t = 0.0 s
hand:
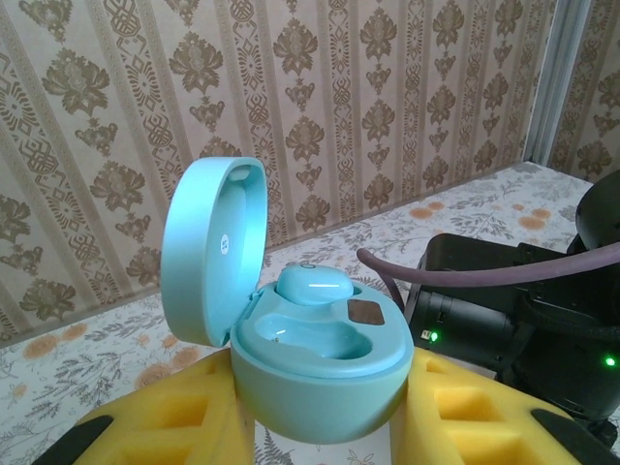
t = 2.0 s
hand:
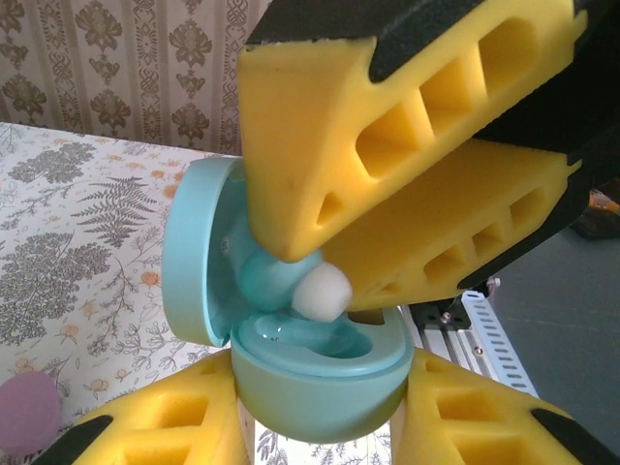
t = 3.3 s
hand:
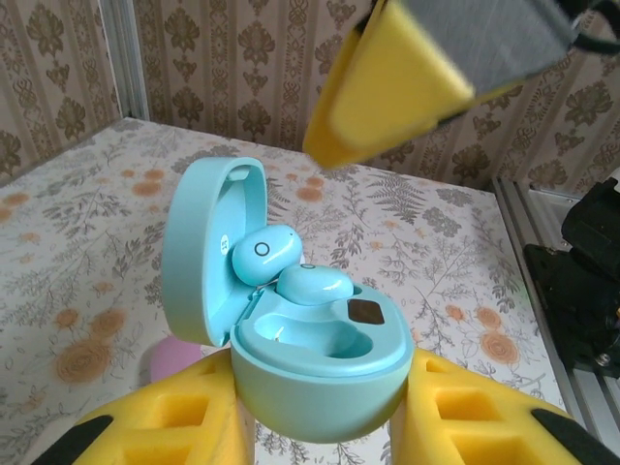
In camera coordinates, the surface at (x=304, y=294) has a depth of 9.6 centimetres.
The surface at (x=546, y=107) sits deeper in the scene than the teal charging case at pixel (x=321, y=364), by 54.9 centimetres.
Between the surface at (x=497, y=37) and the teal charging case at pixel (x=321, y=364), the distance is 10.0 centimetres.
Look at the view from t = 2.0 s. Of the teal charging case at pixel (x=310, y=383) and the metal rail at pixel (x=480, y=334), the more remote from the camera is the metal rail.
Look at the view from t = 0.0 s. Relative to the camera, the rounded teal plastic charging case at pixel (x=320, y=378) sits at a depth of 6.5 centimetres.
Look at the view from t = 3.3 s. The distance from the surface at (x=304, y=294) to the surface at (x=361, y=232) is 43.3 centimetres.
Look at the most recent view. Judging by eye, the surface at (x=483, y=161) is 69.3 centimetres from the camera.
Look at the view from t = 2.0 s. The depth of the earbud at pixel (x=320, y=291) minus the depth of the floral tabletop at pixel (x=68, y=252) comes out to -35.5 centimetres.
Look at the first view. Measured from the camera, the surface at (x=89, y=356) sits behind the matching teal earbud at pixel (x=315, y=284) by 37.2 centimetres.
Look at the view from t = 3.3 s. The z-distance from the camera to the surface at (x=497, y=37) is 10.4 centimetres.
